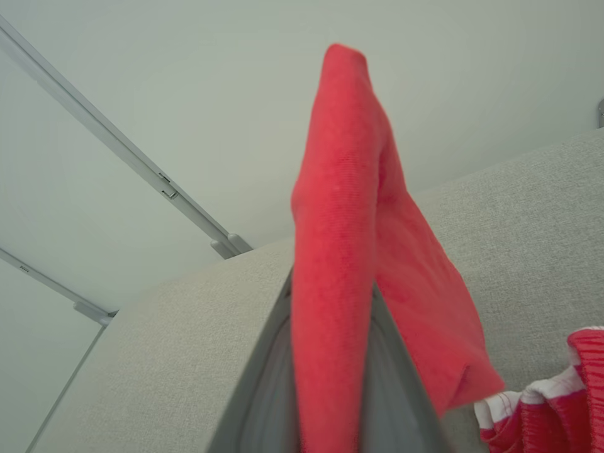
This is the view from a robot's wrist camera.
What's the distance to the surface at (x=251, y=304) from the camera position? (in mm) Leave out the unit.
377
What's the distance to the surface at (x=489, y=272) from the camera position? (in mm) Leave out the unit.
238
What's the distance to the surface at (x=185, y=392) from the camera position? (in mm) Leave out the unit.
348
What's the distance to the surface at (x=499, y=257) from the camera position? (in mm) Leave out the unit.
241
